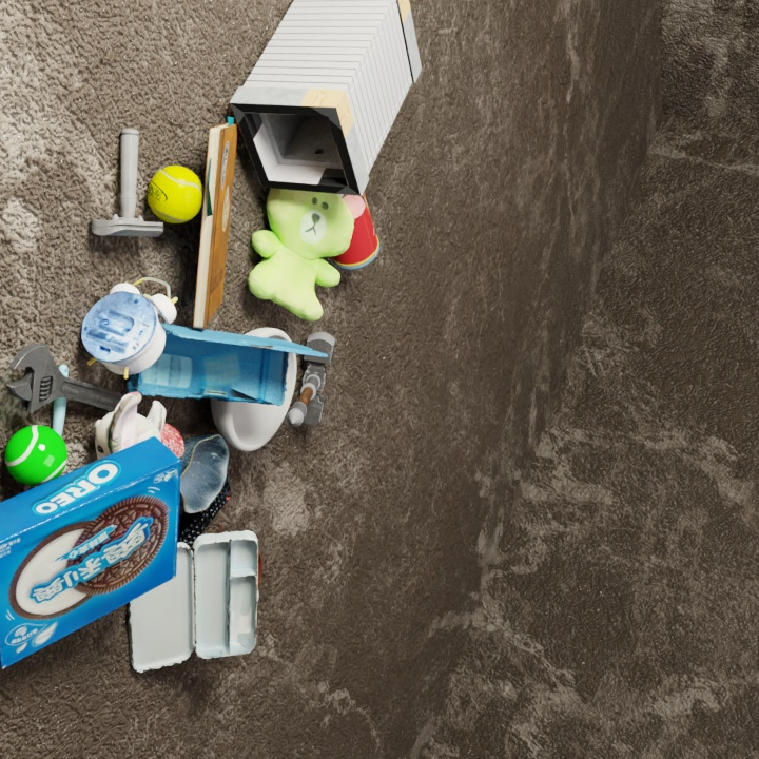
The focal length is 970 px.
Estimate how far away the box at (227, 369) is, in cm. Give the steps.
Edge pixels: (128, 386), (328, 357)
Actual size ≈ 25.0 cm
Size in pixels = sqrt((328 - 128)^2 + (386 - 357)^2) = 202 px
Depth = focal length * actual size / size in pixels = 970 * 25.0 / 202 = 120.0 cm
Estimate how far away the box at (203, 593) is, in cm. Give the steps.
Edge pixels: (204, 533), (204, 658)
Actual size ≈ 17.4 cm
Size in pixels = 658 - 533 = 125 px
Depth = focal length * actual size / size in pixels = 970 * 17.4 / 125 = 135.0 cm
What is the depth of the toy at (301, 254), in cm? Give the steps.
Edge pixels: (334, 193), (300, 318)
Actual size ≈ 18.2 cm
Size in pixels = sqrt((334 - 300)^2 + (318 - 193)^2) = 130 px
Depth = focal length * actual size / size in pixels = 970 * 18.2 / 130 = 135.8 cm
